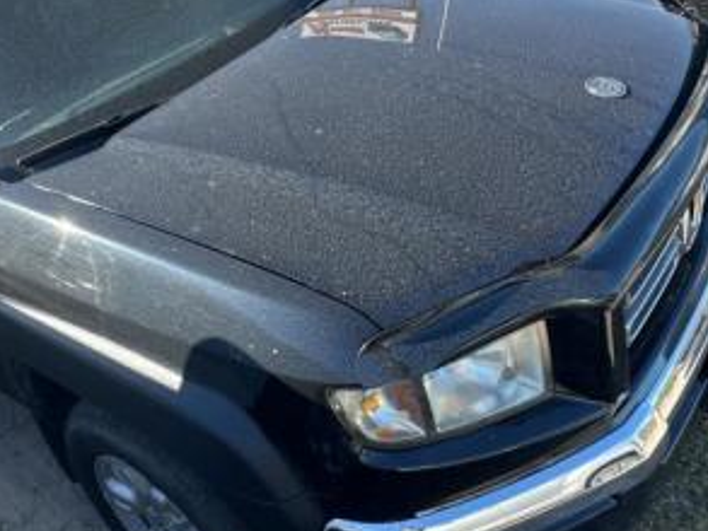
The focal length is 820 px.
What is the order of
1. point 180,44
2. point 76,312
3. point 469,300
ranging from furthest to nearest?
point 180,44
point 76,312
point 469,300

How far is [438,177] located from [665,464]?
2.46ft

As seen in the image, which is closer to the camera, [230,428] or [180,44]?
[230,428]

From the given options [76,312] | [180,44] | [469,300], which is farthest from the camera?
[180,44]

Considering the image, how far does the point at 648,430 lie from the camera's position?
174 cm

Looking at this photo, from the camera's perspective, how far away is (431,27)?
2294 millimetres

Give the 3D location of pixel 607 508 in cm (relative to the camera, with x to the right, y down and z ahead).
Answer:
(48, 46, 174)

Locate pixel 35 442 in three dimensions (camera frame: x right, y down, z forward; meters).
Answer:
(-1.20, 0.66, 3.03)

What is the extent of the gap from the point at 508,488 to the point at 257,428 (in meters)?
0.48

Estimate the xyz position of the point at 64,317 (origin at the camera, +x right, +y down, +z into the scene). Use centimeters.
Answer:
(-68, 12, 187)

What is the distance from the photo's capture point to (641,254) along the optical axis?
5.46ft

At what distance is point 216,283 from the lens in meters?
1.57

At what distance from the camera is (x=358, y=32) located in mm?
2322

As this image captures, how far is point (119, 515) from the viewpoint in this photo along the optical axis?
228 cm

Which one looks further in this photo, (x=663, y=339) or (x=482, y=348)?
(x=663, y=339)

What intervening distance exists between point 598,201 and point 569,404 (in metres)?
0.40

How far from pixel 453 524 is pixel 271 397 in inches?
15.9

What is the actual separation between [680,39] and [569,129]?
635 millimetres

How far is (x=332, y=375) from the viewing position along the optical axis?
1.47 metres

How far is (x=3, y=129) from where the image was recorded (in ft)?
6.63

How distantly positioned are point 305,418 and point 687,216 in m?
1.02

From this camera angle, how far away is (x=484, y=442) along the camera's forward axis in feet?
5.31
